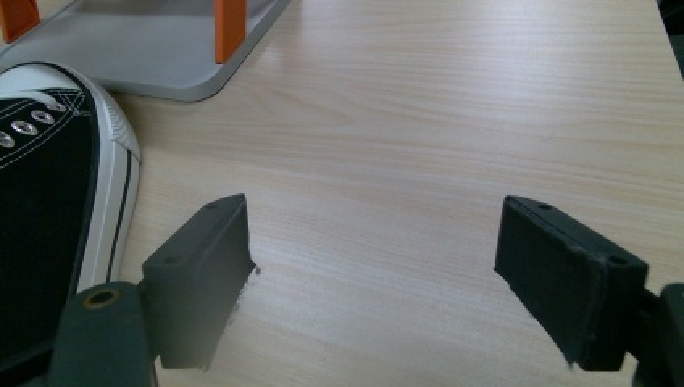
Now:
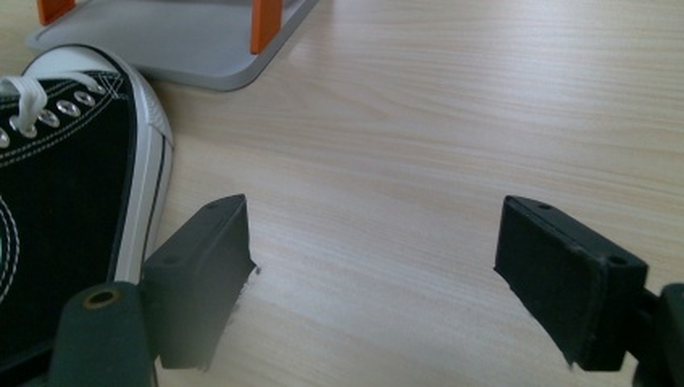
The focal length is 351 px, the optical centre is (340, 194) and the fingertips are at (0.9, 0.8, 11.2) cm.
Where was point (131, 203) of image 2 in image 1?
[94, 220]
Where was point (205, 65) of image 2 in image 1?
[169, 76]
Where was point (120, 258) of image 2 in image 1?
[82, 276]
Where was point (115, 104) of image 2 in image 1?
[76, 121]
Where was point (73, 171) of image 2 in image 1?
[30, 192]
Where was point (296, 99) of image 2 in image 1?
[263, 107]
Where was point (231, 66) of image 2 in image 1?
[196, 77]
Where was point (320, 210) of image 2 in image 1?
[287, 217]
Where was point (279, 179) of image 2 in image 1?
[247, 188]
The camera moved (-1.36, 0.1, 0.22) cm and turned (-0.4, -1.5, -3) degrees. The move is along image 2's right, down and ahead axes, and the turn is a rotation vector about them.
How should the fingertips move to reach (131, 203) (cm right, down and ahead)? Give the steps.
Match in image 1: (94, 220)
Lens distortion: small
Without the rotation = (94, 220) rotated by (0.4, 1.5, 3) degrees = (107, 205)
Disparity in x = 107 − 131 = -24 px
Pixels from centre = 107 − 340 = -233 px
Depth = (focal length × move right − pixels from centre × move ahead) / disparity = (351 × (-1.36) − (-233) × 0.22) / (-24) = (-477.36 − (-51.26)) / (-24) = -426.1 / (-24) = 17.8 cm
Right of the camera = (x − centre x) × depth / focal length = (131 − 340) × 17.8 / 351 = -10.6 cm
Down from the camera = (y − centre y) × depth / focal length = (203 − 194) × 17.8 / 351 = 0.5 cm
From the fingertips = (right, down, depth) − fingertips = (-10.6, 0.5, 17.8) − (0.9, 0.8, 11.2) = (-11.5, -0.3, 6.6) cm
If I closed now, would that point be between the fingertips? no
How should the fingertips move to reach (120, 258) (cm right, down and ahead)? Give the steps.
Match in image 1: (82, 276)
Lens distortion: small
Without the rotation = (82, 276) rotated by (0.4, 1.5, 3) degrees = (92, 259)
Disparity in x = 92 − 120 = -28 px
Pixels from centre = 92 − 340 = -248 px
Depth = (focal length × move right − pixels from centre × move ahead) / disparity = (351 × (-1.36) − (-248) × 0.22) / (-28) = (-477.36 − (-54.56)) / (-28) = -422.8 / (-28) = 15.1 cm
Right of the camera = (x − centre x) × depth / focal length = (120 − 340) × 15.1 / 351 = -9.5 cm
Down from the camera = (y − centre y) × depth / focal length = (258 − 194) × 15.1 / 351 = 2.8 cm
From the fingertips = (right, down, depth) − fingertips = (-9.5, 2.8, 15.1) − (0.9, 0.8, 11.2) = (-10.4, 2.0, 3.9) cm
If I closed now, would that point be between the fingertips? no
